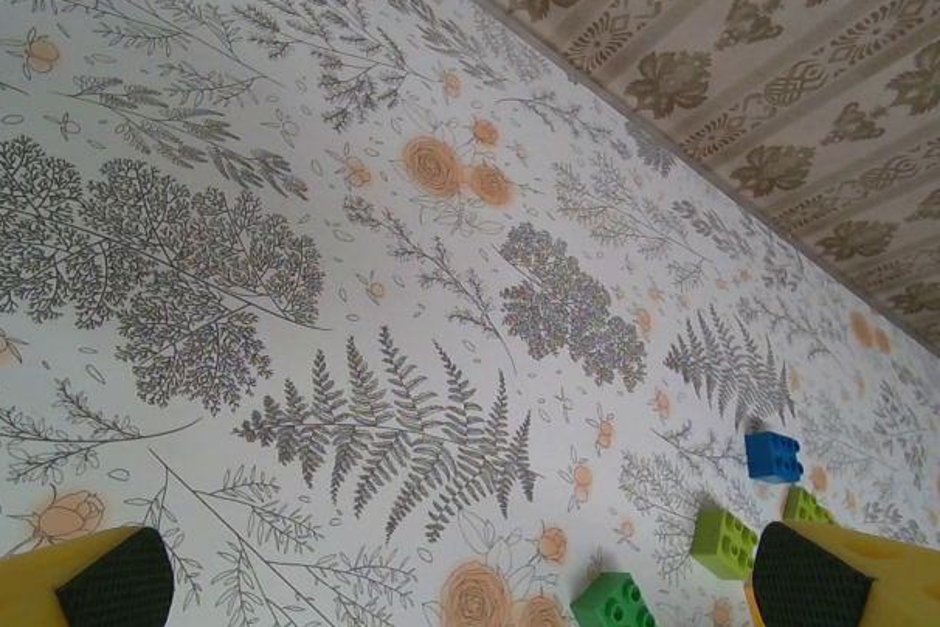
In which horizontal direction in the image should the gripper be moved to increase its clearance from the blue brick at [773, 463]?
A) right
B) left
B)
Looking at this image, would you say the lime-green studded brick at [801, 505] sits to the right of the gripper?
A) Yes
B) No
A)
